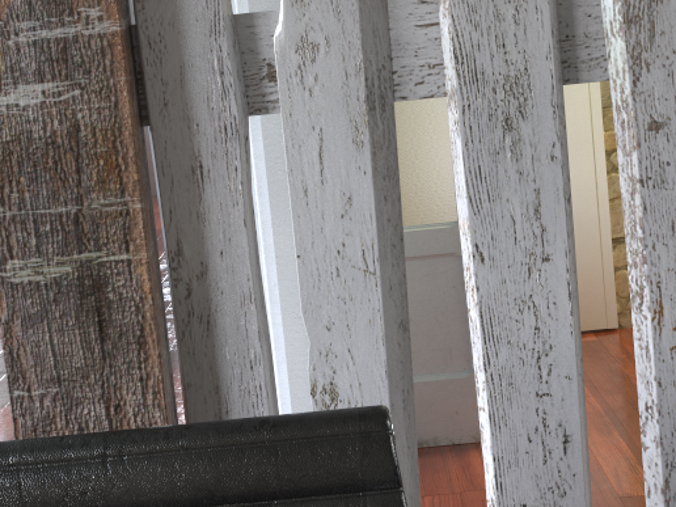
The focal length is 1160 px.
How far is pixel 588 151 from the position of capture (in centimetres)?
481

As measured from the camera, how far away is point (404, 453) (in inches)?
55.5

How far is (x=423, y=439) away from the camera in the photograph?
384 centimetres

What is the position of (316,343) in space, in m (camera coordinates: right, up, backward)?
(-0.03, -0.11, -1.38)

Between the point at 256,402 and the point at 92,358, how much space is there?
0.20m

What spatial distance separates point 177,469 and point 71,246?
366mm

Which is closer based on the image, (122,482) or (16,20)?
(122,482)

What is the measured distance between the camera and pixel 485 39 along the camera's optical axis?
1.31 m

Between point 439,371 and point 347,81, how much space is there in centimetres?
258

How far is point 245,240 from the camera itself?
135 cm

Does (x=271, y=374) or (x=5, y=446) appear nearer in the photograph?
(x=5, y=446)

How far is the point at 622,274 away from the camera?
16.2 ft

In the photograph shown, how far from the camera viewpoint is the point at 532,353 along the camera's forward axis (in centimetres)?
138

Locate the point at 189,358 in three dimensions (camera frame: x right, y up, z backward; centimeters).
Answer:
(-17, -12, -138)

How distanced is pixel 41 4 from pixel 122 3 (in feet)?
0.29

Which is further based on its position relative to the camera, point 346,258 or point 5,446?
point 346,258

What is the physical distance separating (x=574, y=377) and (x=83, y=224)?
23.5 inches

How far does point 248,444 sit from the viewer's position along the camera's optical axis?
3.45 ft

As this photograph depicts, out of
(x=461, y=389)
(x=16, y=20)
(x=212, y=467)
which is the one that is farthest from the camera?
(x=461, y=389)

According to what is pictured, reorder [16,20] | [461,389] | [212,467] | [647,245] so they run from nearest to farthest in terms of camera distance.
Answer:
[212,467] < [16,20] < [647,245] < [461,389]

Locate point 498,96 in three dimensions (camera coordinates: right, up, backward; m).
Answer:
(0.18, 0.18, -1.32)

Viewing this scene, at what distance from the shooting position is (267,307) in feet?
5.52

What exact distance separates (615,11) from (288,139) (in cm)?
40
